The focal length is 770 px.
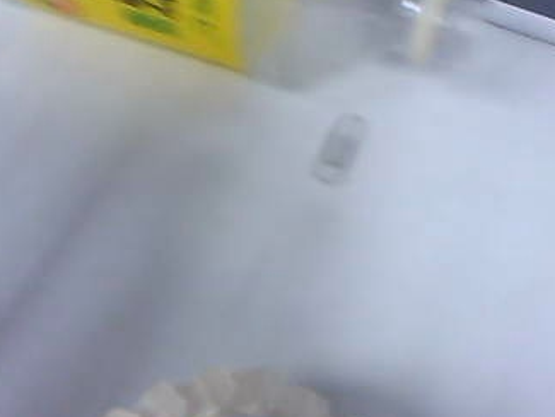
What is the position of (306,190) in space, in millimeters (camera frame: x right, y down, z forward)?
(9, -5, 234)

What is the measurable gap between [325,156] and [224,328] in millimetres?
63

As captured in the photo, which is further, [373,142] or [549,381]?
[373,142]

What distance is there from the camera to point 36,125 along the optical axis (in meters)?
0.246

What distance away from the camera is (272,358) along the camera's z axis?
0.207 m

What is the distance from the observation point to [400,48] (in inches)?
9.15

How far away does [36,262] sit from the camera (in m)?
0.222

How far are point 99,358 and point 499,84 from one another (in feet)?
0.498

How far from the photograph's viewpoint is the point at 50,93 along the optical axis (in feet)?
0.830

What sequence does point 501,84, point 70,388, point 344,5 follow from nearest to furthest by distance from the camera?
point 70,388, point 344,5, point 501,84

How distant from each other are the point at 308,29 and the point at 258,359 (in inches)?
3.82

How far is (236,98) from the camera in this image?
252 mm

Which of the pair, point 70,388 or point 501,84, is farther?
point 501,84

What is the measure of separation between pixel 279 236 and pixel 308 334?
30 mm

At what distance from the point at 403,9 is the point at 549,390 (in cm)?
11.2

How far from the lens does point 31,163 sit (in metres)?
0.239

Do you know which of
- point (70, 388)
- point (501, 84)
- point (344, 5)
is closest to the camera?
point (70, 388)

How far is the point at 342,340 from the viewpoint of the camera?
0.209 metres

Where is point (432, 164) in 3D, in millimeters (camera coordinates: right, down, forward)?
(48, -13, 239)

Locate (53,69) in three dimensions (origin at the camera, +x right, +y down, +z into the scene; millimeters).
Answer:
(-74, -46, 258)

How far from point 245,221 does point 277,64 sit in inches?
2.10

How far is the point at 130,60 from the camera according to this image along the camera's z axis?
0.260m

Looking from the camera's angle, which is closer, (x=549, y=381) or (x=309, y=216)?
(x=549, y=381)
